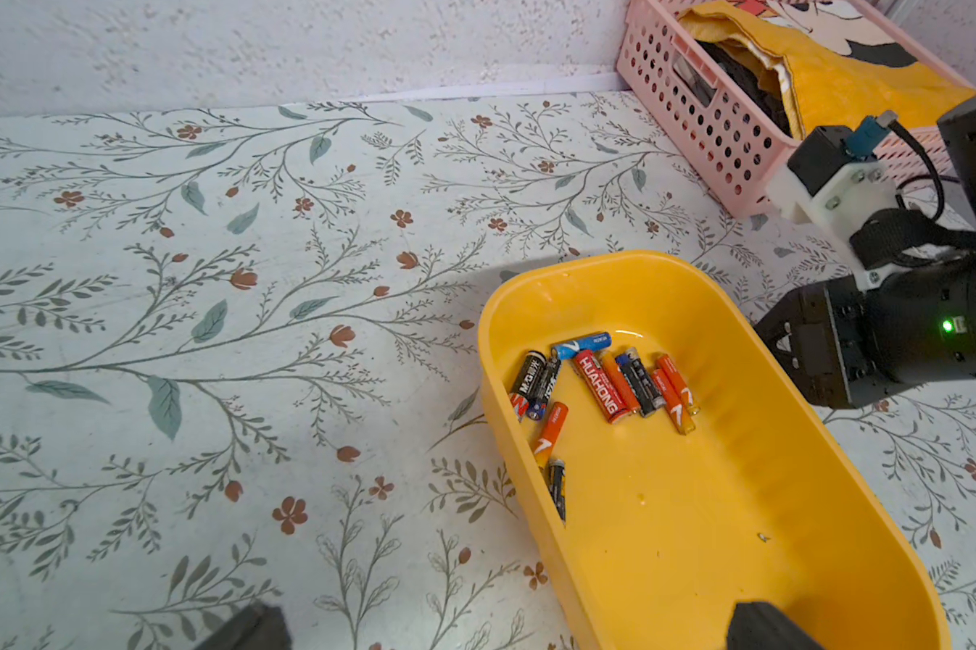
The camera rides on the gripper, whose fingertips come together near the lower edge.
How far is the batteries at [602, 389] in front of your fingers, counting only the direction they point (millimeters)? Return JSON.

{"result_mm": 197}

